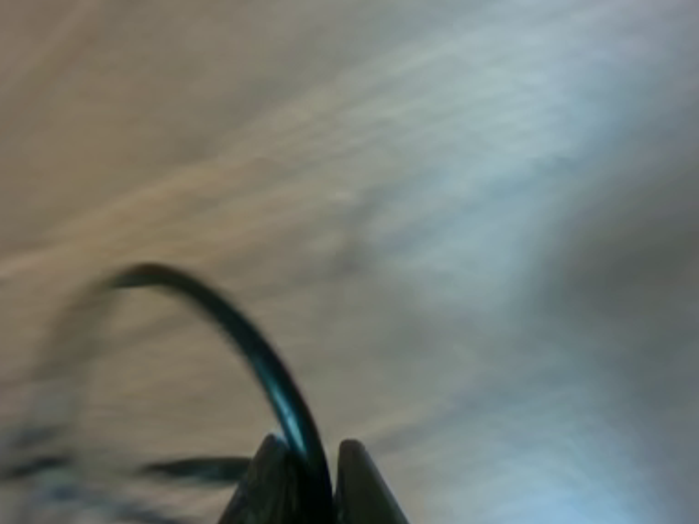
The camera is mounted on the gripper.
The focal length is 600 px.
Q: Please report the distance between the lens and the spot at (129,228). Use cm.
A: approx. 34.3cm
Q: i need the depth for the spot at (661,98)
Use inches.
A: approx. 9.6in
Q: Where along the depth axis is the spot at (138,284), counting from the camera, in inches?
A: approx. 13.7in
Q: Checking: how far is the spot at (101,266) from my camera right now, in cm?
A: approx. 35.5cm
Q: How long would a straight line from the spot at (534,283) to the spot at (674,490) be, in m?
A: approx. 0.110m
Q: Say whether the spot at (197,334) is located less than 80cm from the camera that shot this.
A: yep
